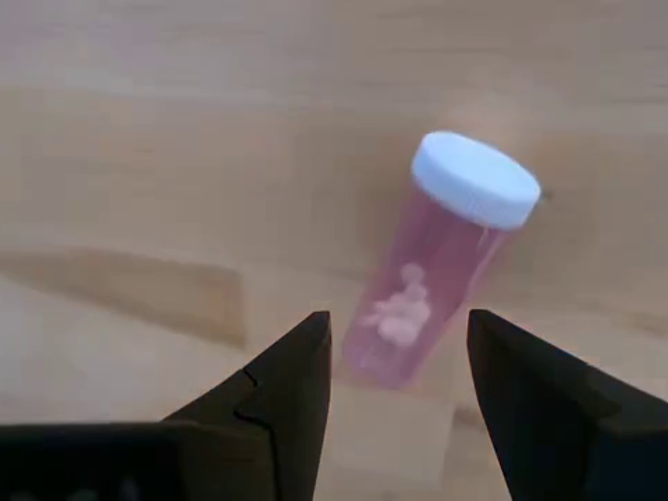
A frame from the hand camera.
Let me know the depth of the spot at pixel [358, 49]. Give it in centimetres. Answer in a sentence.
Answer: It's roughly 9.7 centimeters from the lens.
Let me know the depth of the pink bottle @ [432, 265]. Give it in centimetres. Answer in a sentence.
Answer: It's roughly 11.4 centimeters from the lens.
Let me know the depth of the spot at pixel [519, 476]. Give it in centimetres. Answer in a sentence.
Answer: It's roughly 7.8 centimeters from the lens.
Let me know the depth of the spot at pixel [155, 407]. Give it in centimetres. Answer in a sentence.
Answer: It's roughly 18.0 centimeters from the lens.
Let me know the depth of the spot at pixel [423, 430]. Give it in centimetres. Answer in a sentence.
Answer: It's roughly 14.7 centimeters from the lens.
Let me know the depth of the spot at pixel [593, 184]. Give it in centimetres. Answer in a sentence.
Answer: It's roughly 9.7 centimeters from the lens.
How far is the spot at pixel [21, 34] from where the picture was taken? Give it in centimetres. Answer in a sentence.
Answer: It's roughly 11.7 centimeters from the lens.
